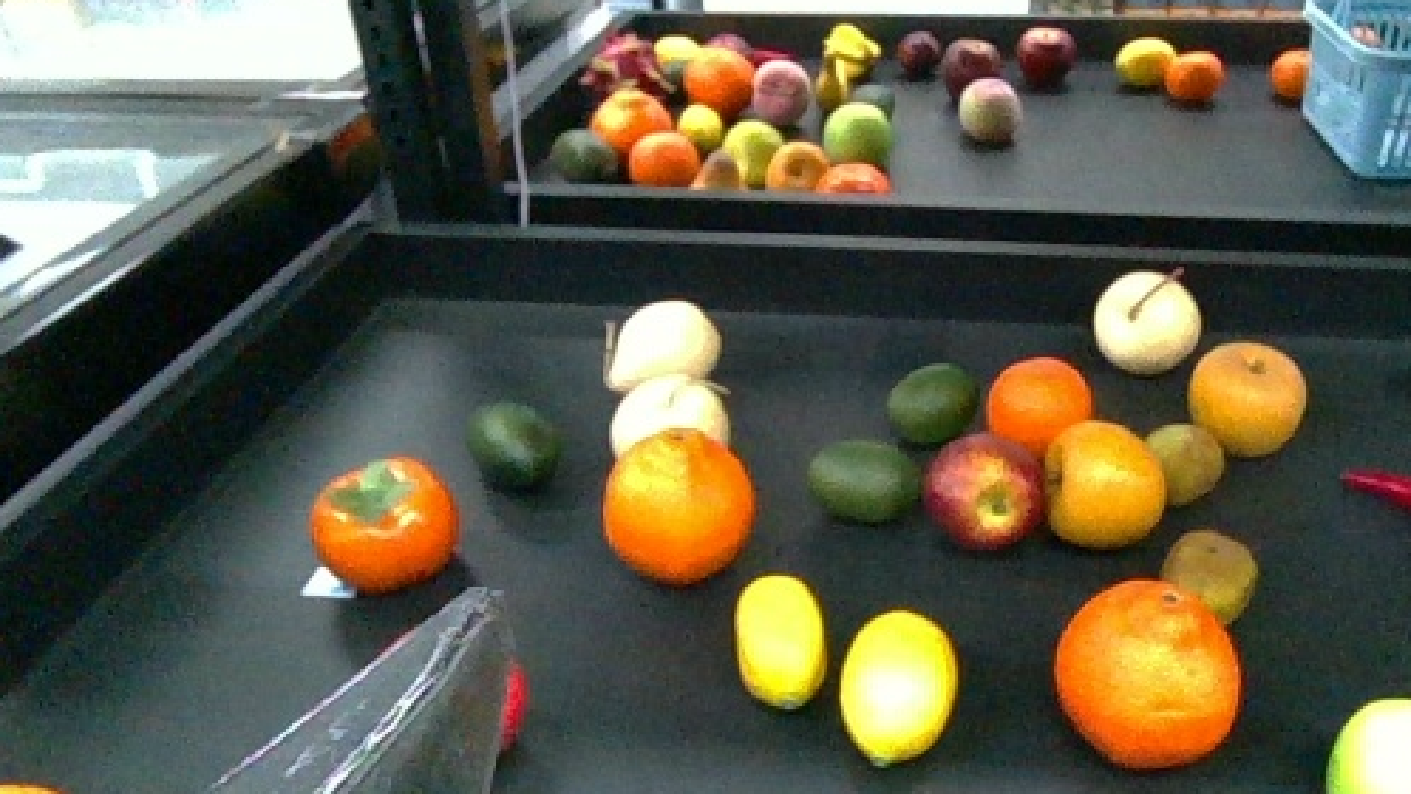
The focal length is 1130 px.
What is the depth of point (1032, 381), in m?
0.853
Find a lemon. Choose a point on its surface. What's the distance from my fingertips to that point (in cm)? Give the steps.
Where the fingertips would meet: at (956, 635), depth ≈ 10.0 cm
Lemon: at (902, 673), depth ≈ 61.7 cm
Ahead = object depth - fingertip depth = 61.7 - 10.0 = 51.7 cm
Right of the fingertips ≈ 1.1 cm
Down from the fingertips ≈ 13.7 cm
Distance = √(ahead² + right² + down²) = √(51.7² + 1.1² + 13.7²) = 53.5 cm
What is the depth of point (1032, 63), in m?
1.894
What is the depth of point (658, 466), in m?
0.719
